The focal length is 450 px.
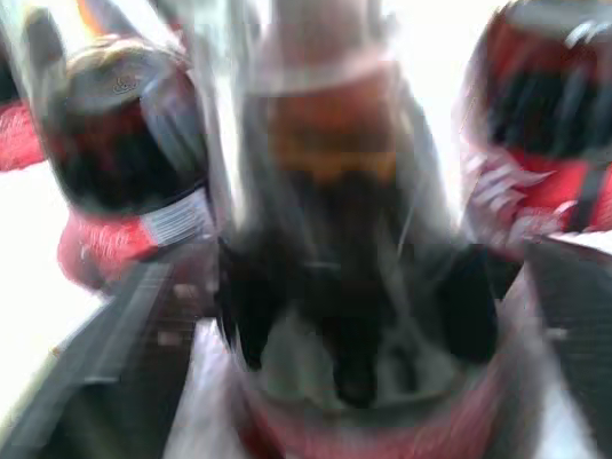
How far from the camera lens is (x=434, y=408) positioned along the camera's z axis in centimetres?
7.5

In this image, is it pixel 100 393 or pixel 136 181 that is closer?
pixel 100 393

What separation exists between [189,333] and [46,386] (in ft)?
0.083

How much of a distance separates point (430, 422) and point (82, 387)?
5.4cm

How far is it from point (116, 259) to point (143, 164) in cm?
3.1

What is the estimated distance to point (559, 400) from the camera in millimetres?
80

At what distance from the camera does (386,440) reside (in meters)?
0.073

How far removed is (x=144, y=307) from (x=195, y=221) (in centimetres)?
3.7

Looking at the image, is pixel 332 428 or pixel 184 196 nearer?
pixel 332 428

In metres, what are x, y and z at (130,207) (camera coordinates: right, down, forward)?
(-0.038, -0.005, 0.098)

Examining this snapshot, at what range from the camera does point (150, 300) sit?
68 millimetres

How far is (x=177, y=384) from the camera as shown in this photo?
0.075 metres

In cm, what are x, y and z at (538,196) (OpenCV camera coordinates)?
(5.3, -0.8, 10.3)

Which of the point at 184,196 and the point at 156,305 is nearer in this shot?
the point at 156,305

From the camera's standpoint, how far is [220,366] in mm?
89

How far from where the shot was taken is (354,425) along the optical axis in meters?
0.072

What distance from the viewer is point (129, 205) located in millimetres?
98

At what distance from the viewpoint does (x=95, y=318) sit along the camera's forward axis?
64 mm

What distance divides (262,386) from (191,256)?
1.03 inches

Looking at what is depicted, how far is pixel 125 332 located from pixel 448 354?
52 millimetres

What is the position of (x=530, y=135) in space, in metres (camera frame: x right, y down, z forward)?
(0.050, -0.021, 0.100)
